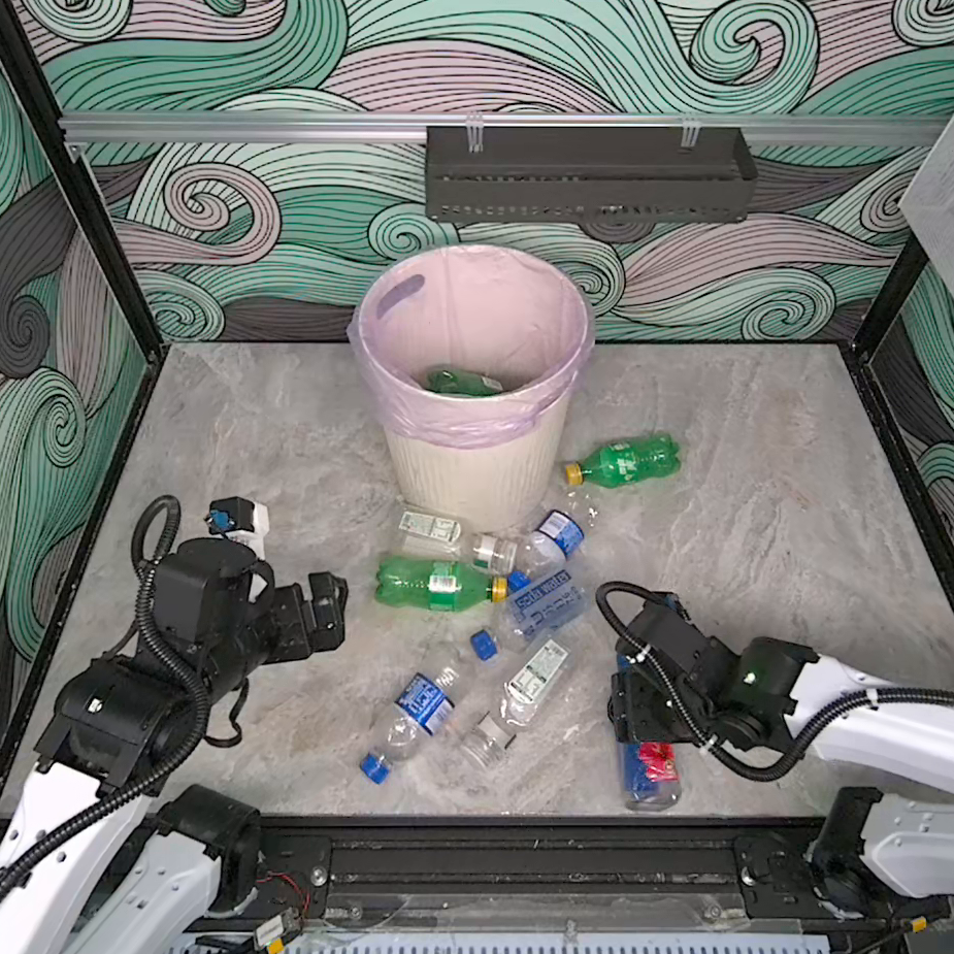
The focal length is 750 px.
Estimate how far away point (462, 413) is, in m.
0.789
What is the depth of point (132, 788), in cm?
44.9
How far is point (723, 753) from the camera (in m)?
0.608
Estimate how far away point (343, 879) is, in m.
0.757
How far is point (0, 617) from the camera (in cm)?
89.2
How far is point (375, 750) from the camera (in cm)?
80.6
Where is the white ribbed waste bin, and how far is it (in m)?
(496, 484), 0.915 m
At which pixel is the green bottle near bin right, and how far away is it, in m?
(653, 457), 1.033 m
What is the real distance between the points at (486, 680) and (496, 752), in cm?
9.2
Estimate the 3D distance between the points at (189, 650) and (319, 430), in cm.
62.3
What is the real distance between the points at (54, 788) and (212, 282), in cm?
86.1
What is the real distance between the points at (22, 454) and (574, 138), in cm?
80.2
